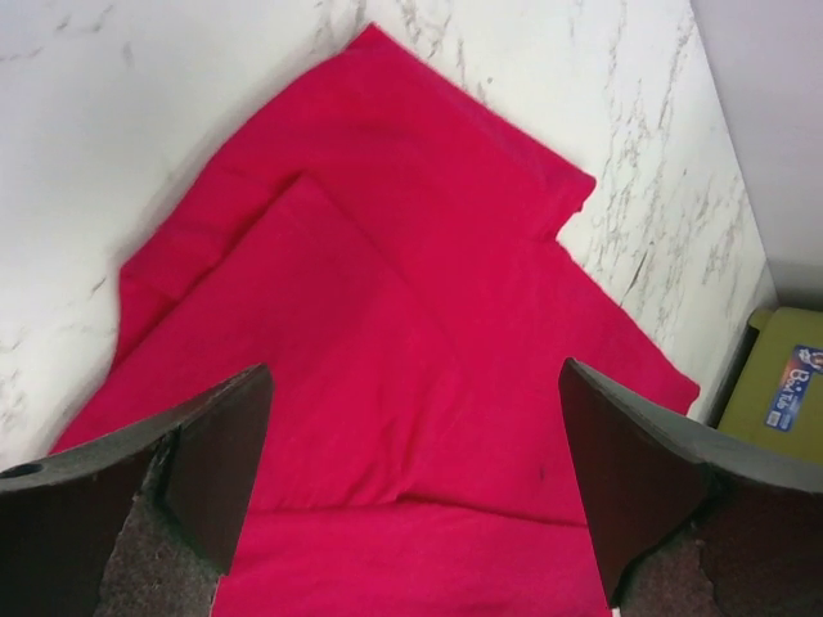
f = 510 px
Which way must you shift to be aligned with the brighter red cloth t-shirt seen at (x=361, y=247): left or right? Answer in JSON. Answer: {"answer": "left"}
How far does the hand need to go straight ahead to be even with the brighter red cloth t-shirt in centimeters? Answer in JSON. Answer: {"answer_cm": 12.2}
